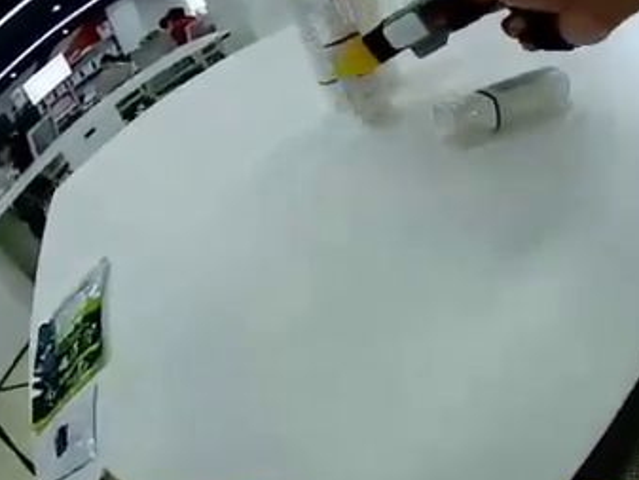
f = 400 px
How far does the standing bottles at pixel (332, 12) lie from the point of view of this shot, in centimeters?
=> 34
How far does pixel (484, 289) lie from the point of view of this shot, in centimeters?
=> 18
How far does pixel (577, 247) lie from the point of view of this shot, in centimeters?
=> 17
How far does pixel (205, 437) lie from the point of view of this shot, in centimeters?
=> 18
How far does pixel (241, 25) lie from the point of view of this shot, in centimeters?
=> 253
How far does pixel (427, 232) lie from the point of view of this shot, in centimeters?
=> 22
